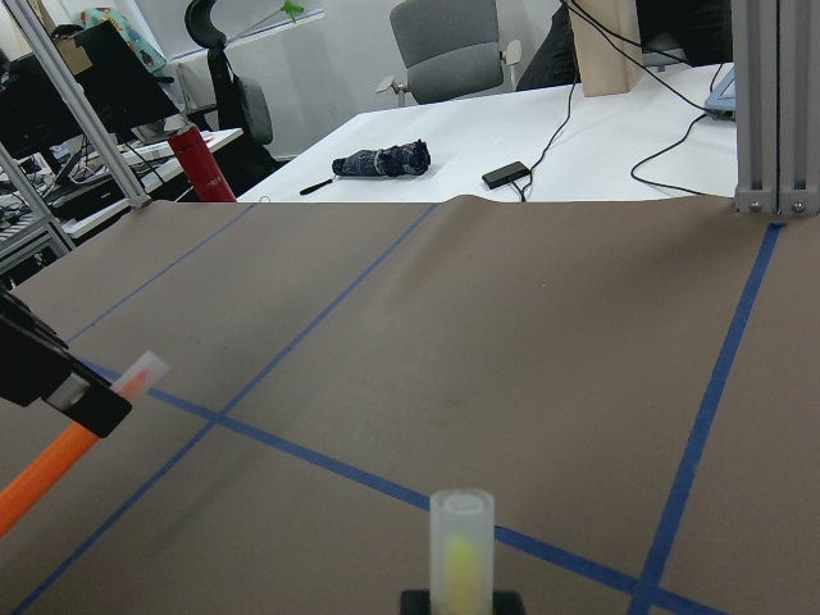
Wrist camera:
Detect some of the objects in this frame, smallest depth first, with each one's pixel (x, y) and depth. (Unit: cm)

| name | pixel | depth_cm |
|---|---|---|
| black power adapter | [502, 176] | 101.7 |
| dark blue umbrella | [414, 159] | 116.0 |
| red bottle | [196, 160] | 117.9 |
| gray office chair | [449, 49] | 247.3 |

